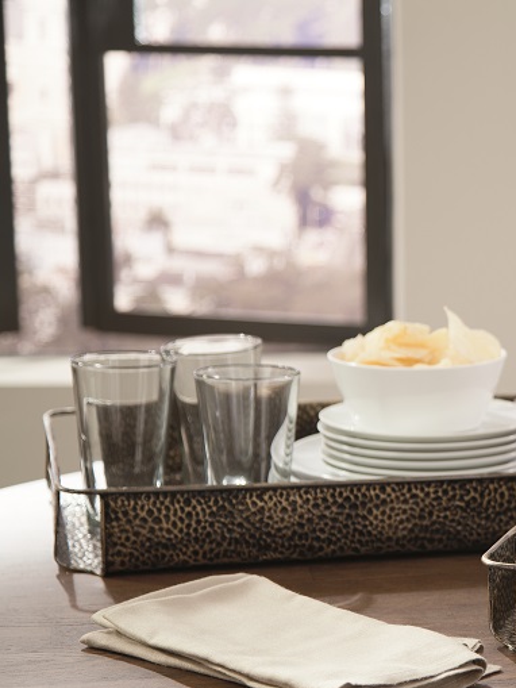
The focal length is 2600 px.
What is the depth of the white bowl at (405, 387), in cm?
230.0
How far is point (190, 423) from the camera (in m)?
2.273
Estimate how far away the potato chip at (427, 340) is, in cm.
233.9
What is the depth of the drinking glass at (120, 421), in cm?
224.3
